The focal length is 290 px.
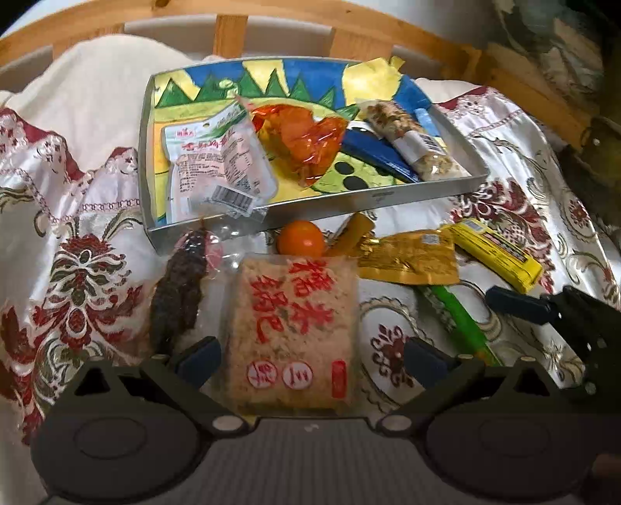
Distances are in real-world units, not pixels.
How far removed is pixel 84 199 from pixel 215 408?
0.766ft

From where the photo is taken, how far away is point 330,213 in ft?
0.74

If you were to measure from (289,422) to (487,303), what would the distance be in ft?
0.61

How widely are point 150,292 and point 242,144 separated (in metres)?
0.14

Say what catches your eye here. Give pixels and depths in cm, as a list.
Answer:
- gold pouch [411, 258]: 20.2 cm
- blue pack [380, 155]: 27.4 cm
- grey tray [373, 198]: 23.0 cm
- white pouch [217, 167]: 22.8 cm
- nut bar [415, 144]: 26.8 cm
- dark jerky pack [179, 295]: 14.5 cm

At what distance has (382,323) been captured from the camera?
0.18m

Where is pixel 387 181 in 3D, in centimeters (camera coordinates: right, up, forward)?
(7.4, 8.8, 27.2)

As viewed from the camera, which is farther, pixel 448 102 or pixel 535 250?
pixel 448 102

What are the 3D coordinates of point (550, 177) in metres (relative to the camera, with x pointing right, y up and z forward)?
(0.344, 0.135, 0.293)

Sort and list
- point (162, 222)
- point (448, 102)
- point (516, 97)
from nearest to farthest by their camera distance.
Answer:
point (162, 222), point (448, 102), point (516, 97)

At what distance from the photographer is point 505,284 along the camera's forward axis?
204 millimetres

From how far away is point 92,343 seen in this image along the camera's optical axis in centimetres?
13.0

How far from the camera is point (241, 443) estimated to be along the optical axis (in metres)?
0.05

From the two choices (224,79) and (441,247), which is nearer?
(441,247)

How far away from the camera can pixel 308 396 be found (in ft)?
0.44

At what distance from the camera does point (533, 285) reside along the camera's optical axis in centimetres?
19.7

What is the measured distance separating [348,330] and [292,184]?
0.14 meters

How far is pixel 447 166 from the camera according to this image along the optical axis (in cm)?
26.3
